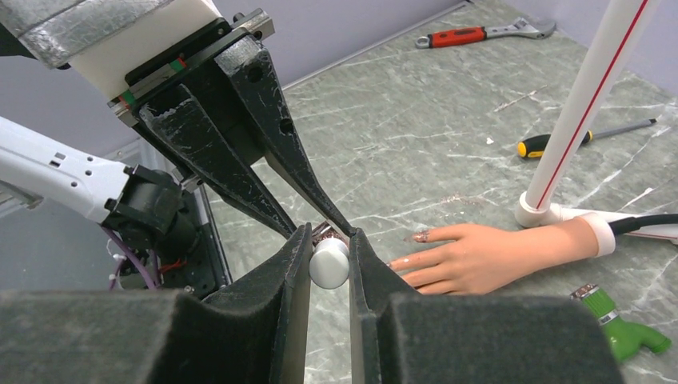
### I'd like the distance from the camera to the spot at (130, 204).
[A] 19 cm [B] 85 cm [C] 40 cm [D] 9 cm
C

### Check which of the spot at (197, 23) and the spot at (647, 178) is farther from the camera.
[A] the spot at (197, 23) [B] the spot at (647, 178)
B

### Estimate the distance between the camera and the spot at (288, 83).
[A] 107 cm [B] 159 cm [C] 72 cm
C

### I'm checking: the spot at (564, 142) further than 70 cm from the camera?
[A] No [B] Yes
A

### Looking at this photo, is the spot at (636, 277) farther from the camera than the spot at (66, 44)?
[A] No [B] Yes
B

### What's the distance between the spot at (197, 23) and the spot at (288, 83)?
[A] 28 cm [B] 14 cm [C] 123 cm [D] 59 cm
D

